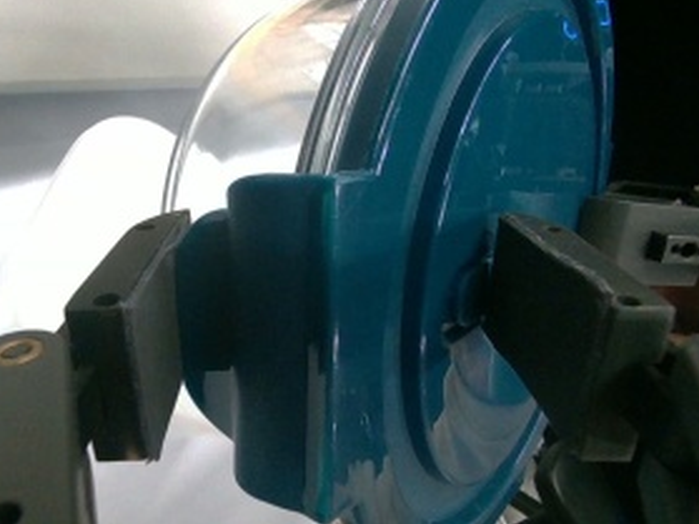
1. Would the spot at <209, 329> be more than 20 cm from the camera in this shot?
no
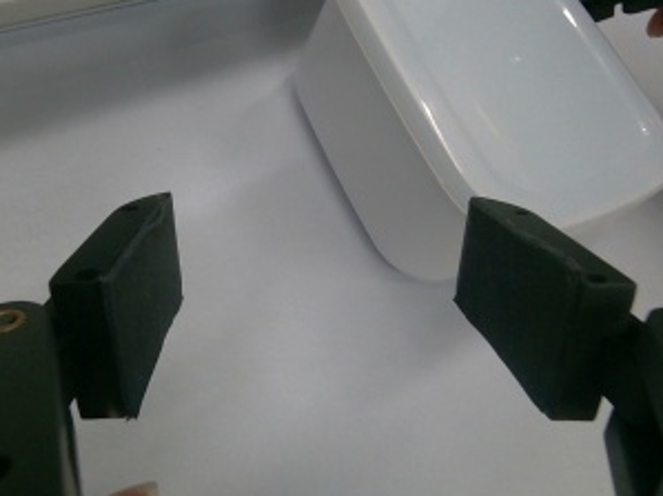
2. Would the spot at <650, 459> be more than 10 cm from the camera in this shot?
no
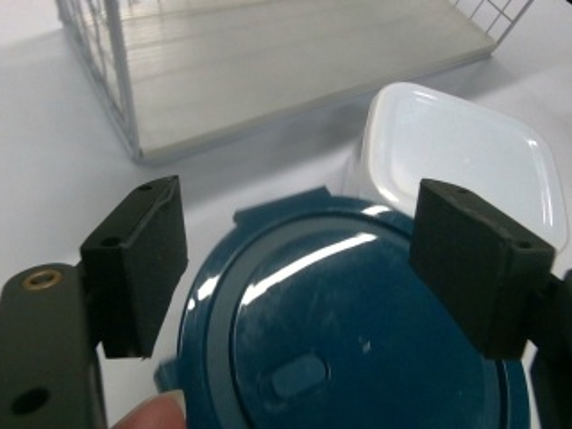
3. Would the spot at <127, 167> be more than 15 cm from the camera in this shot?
yes
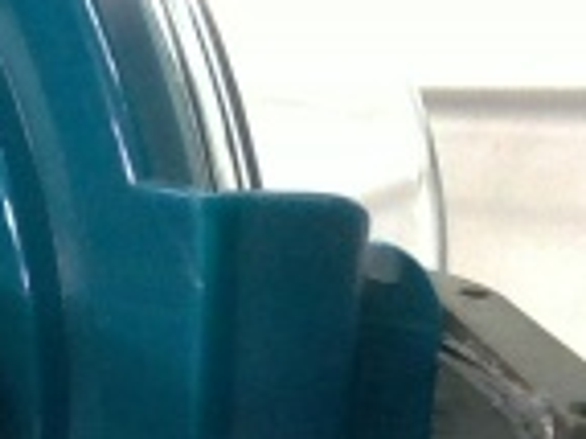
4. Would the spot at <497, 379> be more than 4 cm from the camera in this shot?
yes
